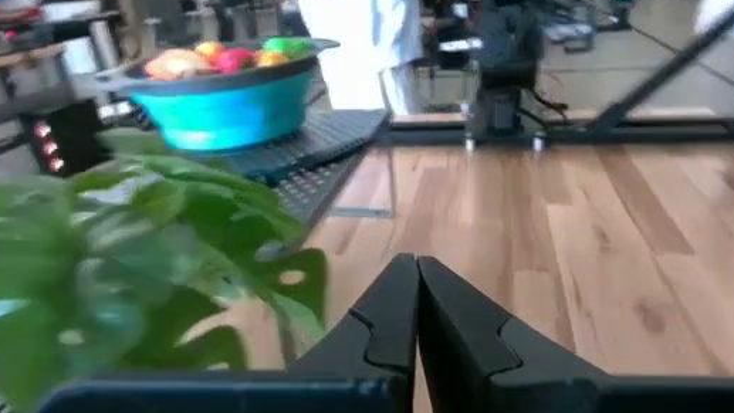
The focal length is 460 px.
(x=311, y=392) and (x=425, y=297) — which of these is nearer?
(x=311, y=392)

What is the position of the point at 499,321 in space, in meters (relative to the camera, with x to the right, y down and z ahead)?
(0.021, 0.018, 0.072)

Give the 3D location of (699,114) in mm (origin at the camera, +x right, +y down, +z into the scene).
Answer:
(523, -145, 709)

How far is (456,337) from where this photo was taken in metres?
0.07

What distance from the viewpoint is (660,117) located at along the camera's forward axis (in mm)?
718

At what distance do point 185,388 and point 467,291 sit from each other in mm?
59

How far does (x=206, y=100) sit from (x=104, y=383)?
389 millimetres

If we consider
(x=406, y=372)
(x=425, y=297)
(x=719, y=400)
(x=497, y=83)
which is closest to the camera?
(x=719, y=400)

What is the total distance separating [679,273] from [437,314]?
0.45 meters

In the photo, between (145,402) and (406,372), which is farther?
(406,372)

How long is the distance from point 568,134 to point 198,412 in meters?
0.78

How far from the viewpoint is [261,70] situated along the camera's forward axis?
39.2 cm

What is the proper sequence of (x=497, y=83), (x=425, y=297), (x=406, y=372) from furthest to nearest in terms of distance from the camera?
(x=497, y=83) > (x=425, y=297) > (x=406, y=372)

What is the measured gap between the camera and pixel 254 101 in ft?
1.33

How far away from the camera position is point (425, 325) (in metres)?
0.09

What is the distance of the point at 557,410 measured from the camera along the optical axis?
0.04 metres

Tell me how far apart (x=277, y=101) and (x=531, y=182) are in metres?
0.37

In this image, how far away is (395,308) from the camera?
7.7 centimetres

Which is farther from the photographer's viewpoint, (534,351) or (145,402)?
(534,351)

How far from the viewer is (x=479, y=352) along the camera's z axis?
0.207 feet

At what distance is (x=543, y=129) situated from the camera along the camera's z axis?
73.3cm

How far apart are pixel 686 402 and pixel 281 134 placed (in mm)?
423

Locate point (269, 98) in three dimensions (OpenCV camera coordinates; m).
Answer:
(-0.087, -0.096, 0.409)
